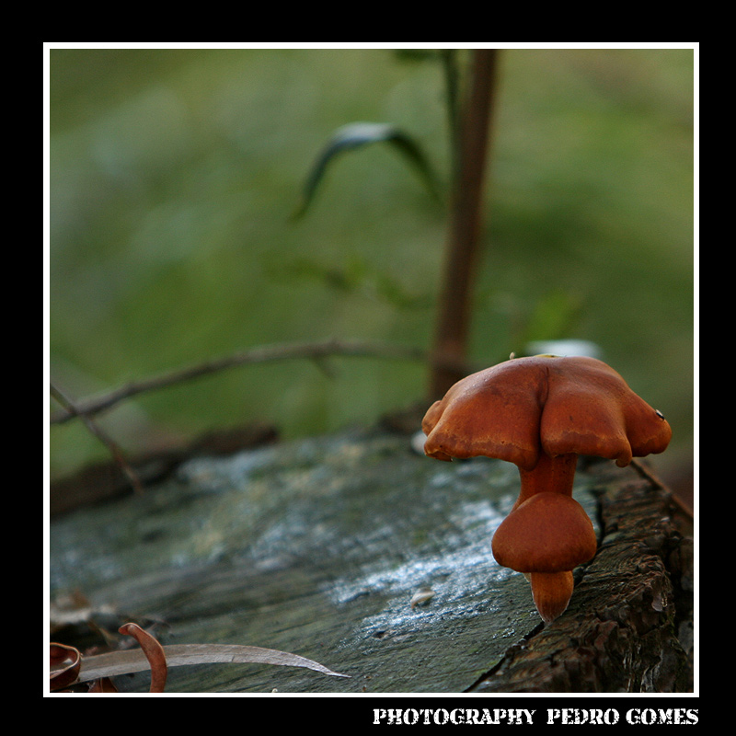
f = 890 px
distance camera the thin twig seen at (235, 362)
(Unit: meters) Reply in plain English.
It's 0.229 m away.

The orange mushroom seen at (544, 432) — how wide is it in reality (meters)? Reply in plain English.
About 0.043 m, judging by the image.

I need to know which is nearer the camera, the orange mushroom seen at (544, 432) or the dried brown leaf seen at (191, 657). Reply in plain English.
The orange mushroom is closest.

